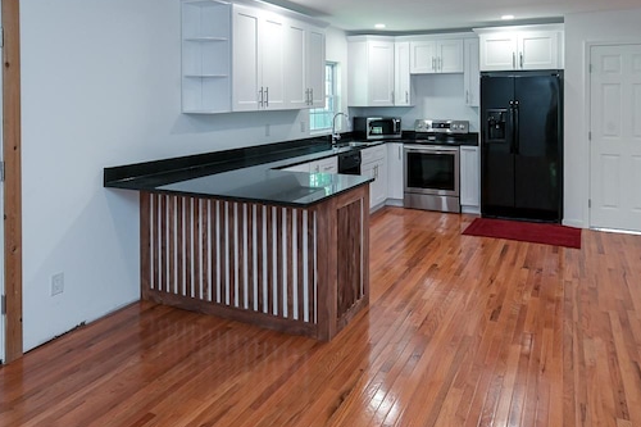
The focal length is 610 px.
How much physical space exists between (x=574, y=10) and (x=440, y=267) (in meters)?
3.24

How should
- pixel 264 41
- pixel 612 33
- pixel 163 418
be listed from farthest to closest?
pixel 612 33
pixel 264 41
pixel 163 418

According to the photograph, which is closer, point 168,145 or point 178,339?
point 178,339

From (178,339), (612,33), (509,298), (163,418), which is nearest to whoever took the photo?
(163,418)

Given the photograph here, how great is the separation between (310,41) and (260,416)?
427cm

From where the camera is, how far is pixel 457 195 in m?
7.64

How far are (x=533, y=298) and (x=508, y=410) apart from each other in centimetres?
185

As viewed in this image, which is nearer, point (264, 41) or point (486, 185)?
point (264, 41)

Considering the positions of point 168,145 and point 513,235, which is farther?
point 513,235

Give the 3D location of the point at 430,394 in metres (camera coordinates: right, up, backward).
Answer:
(0.54, -0.89, -2.95)

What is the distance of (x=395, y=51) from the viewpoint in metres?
8.01

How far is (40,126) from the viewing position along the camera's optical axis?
3.57m

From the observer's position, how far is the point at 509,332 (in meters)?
3.77

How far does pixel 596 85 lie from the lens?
6660mm

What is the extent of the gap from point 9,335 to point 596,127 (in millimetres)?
6048

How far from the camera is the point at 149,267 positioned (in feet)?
14.5

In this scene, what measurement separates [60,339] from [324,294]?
164 cm

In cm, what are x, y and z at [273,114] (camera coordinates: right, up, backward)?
(-47, 99, -618)

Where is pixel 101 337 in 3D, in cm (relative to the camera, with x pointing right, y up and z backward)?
(-135, -77, -377)

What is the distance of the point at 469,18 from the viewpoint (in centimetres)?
683

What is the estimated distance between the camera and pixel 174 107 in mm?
4741

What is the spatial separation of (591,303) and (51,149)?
3735 millimetres

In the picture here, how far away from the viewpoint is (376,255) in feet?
18.9
